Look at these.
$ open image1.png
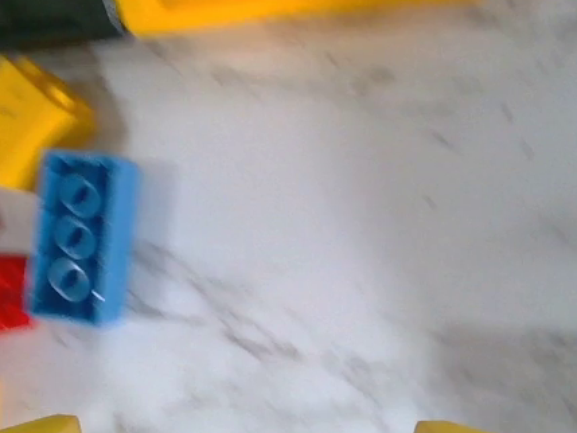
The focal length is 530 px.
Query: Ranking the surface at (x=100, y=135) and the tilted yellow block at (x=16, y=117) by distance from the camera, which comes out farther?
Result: the surface at (x=100, y=135)
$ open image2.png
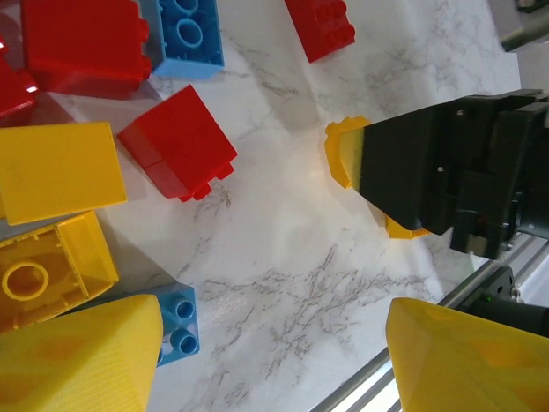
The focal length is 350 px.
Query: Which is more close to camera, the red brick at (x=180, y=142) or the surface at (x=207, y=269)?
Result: the red brick at (x=180, y=142)
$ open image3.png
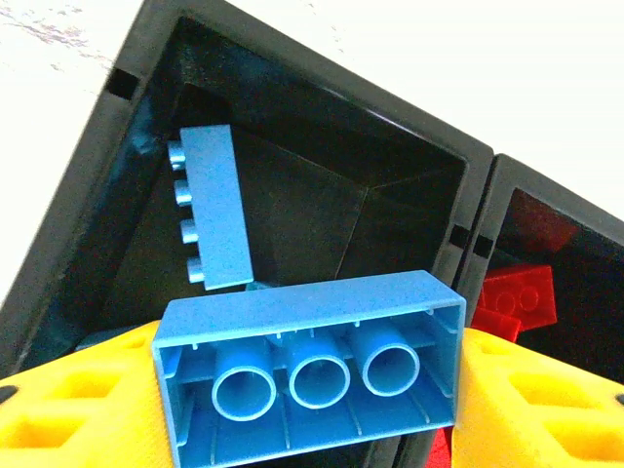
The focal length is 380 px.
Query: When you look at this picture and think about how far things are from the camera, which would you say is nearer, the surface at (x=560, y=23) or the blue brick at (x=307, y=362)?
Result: the blue brick at (x=307, y=362)
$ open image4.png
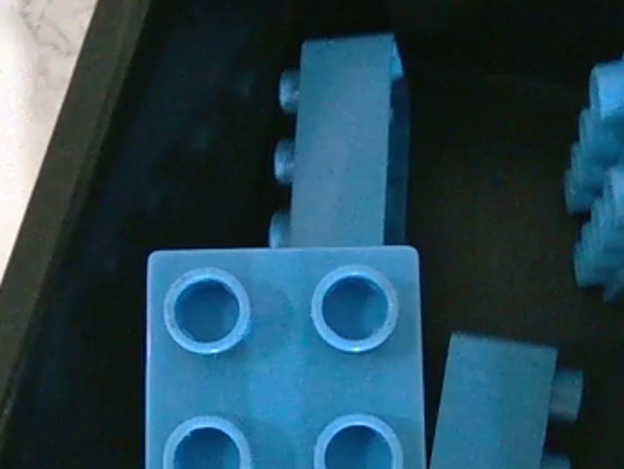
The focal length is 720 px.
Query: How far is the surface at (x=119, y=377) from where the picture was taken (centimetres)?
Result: about 12.9 cm
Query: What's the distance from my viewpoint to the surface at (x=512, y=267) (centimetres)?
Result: about 16.3 cm
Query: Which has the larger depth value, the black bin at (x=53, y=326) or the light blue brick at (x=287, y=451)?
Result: the black bin
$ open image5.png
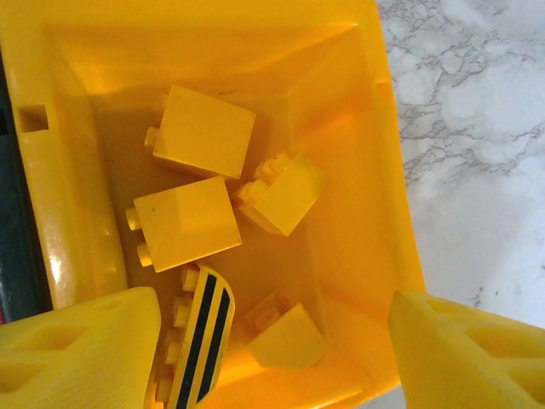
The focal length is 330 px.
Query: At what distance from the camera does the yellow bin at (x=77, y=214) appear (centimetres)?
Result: about 9.1 cm
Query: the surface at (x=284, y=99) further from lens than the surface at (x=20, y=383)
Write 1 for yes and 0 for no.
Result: 1
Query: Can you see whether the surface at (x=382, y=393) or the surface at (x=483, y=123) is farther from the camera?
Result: the surface at (x=483, y=123)
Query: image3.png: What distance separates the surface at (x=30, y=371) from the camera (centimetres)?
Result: about 7.0 cm
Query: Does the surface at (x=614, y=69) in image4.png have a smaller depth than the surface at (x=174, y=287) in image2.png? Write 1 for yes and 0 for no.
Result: 1
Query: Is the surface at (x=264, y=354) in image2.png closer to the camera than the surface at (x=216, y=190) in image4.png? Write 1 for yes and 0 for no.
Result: 0
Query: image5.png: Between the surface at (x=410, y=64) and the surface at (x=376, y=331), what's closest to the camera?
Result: the surface at (x=376, y=331)
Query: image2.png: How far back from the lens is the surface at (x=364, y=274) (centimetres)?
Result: about 26.6 cm
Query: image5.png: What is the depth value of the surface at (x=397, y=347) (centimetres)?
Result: about 9.0 cm
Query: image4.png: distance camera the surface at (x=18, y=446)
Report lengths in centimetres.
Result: about 10.6 cm
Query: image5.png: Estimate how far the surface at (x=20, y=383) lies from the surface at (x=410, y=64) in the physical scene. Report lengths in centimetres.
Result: about 24.6 cm
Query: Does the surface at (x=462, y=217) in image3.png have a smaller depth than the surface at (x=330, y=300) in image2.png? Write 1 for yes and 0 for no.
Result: 1
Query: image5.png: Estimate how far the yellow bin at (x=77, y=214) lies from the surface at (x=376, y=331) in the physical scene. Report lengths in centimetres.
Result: about 12.6 cm
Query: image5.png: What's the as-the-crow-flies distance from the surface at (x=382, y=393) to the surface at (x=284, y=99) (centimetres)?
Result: about 15.5 cm
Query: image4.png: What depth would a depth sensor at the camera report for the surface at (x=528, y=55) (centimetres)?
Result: about 16.2 cm
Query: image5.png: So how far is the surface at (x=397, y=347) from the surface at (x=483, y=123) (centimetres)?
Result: about 21.4 cm
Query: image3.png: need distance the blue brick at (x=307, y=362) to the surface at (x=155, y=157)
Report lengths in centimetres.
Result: about 11.3 cm
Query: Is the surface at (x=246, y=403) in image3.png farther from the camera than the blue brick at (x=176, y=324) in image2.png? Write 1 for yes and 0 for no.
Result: 0
